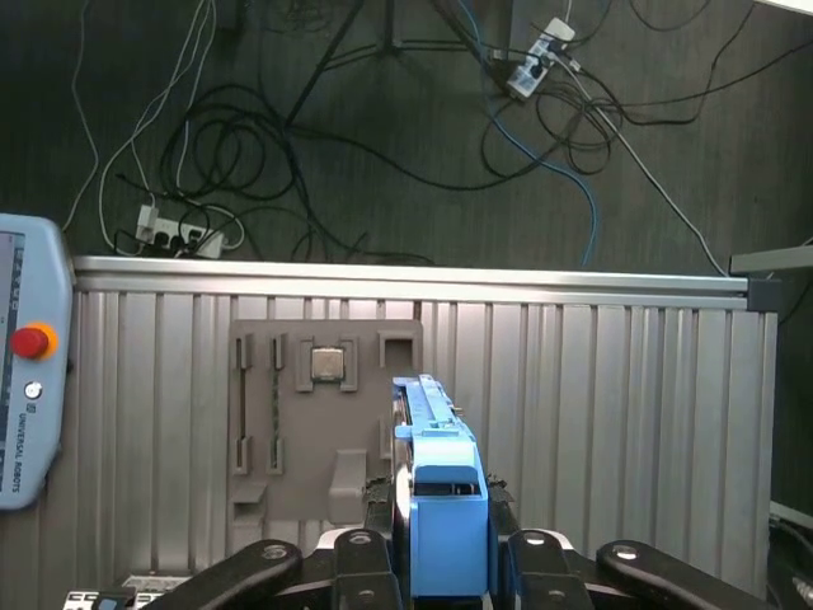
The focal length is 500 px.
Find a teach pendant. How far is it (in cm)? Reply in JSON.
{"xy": [28, 369], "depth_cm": 49.6}
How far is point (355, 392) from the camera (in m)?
0.540
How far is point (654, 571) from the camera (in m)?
0.103
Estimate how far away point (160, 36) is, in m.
1.347
